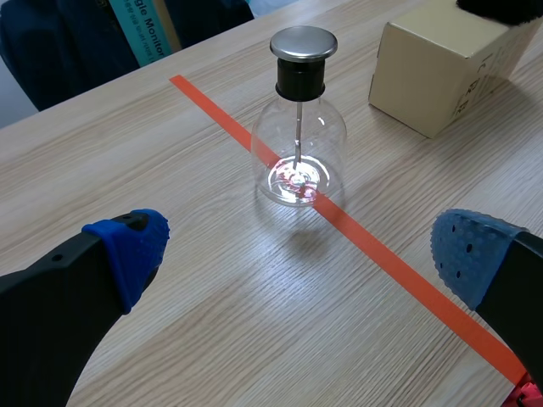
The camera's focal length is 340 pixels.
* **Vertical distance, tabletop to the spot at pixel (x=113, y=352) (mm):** 0
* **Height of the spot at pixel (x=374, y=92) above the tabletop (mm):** 20
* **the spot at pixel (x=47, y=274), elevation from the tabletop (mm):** 217
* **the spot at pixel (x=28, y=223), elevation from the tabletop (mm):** 0
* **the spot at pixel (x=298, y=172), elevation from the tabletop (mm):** 46
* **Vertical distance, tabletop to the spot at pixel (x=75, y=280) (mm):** 210
